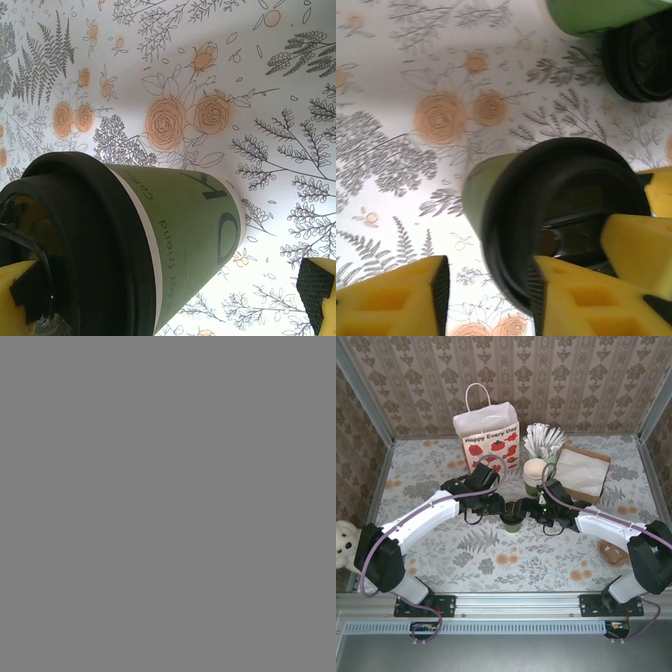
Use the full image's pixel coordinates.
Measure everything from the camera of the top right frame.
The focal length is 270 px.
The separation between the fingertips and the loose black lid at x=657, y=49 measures 26.7 cm.
